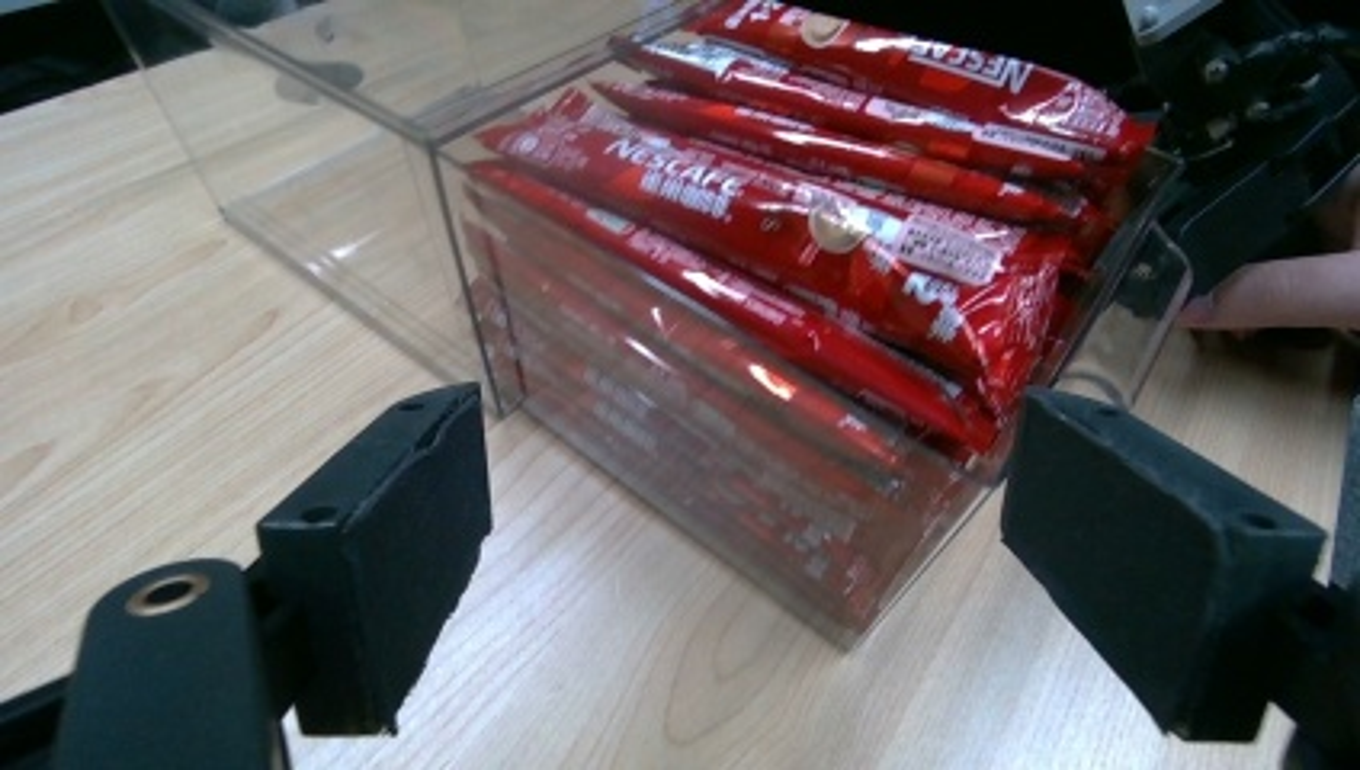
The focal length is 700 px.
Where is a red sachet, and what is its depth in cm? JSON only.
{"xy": [777, 136], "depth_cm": 19.5}
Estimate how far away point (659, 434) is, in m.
0.196
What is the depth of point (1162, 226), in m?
0.229
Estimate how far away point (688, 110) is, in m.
0.206
